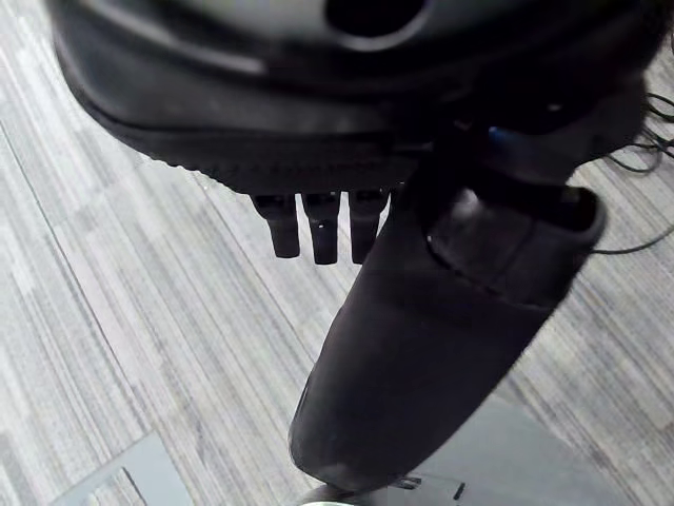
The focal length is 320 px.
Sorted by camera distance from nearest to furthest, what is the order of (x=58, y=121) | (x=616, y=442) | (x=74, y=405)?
(x=616, y=442) < (x=74, y=405) < (x=58, y=121)

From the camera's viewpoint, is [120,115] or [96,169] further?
[96,169]

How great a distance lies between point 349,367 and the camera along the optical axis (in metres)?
0.082

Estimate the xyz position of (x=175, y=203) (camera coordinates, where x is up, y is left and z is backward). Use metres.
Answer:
(0.125, 0.369, -0.664)

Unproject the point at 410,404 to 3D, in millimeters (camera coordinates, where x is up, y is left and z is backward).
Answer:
(-36, -15, -82)

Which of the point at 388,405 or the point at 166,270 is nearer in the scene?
the point at 388,405

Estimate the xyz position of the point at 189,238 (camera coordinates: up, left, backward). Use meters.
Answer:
(0.052, 0.333, -0.649)

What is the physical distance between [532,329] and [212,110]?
6.8cm

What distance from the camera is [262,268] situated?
62.5 cm

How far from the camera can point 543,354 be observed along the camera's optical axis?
20.47 inches

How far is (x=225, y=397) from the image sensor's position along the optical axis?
59.3cm

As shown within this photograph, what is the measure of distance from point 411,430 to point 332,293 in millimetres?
521

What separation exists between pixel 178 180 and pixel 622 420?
0.911 metres

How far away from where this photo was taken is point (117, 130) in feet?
0.162

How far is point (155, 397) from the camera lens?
60.5 centimetres

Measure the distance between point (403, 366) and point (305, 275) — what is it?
1.801ft

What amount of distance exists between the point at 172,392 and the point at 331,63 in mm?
709

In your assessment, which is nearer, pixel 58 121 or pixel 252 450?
pixel 252 450

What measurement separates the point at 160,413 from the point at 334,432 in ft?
2.165

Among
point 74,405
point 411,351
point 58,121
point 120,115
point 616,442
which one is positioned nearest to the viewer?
point 120,115

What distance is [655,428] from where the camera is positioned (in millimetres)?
489

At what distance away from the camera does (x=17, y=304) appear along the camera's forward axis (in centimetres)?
66.1

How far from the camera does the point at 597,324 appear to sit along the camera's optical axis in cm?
51.9
